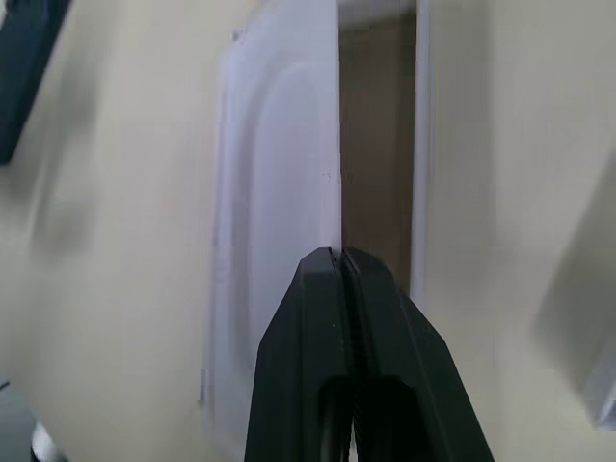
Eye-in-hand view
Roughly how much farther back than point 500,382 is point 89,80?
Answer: 0.145 meters
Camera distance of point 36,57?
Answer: 0.297 meters
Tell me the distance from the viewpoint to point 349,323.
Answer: 0.069 meters
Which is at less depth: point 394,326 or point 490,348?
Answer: point 394,326
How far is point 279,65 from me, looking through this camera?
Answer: 0.148 meters
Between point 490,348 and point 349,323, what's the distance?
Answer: 0.086 meters
